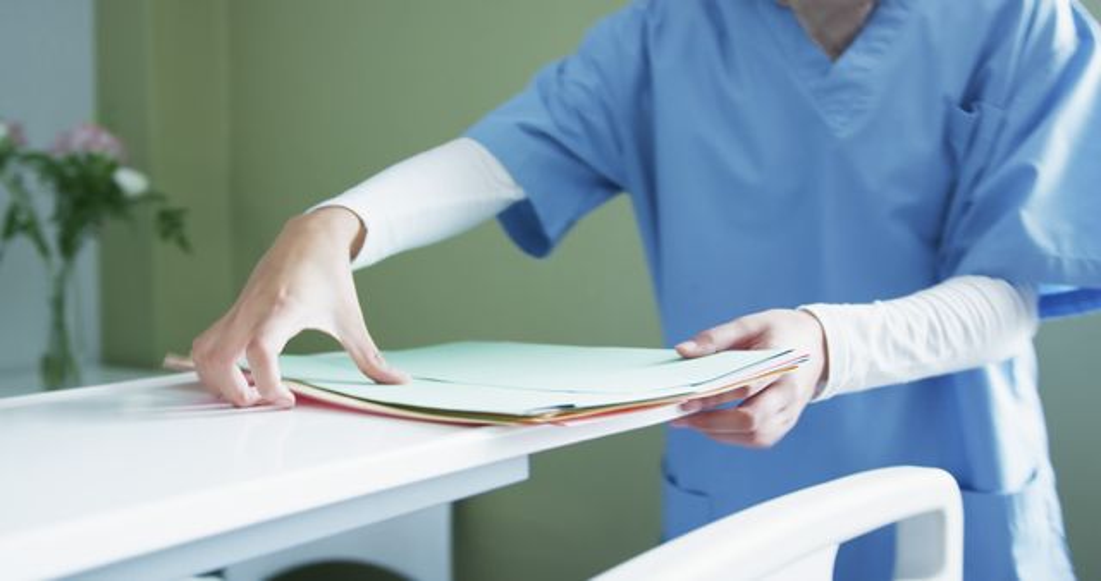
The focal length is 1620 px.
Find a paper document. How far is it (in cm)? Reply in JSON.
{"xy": [527, 379], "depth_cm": 94.8}
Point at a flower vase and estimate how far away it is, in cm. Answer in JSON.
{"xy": [59, 336], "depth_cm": 218.1}
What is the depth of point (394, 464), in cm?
79.3
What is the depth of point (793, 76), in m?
1.250
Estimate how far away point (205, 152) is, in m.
2.527
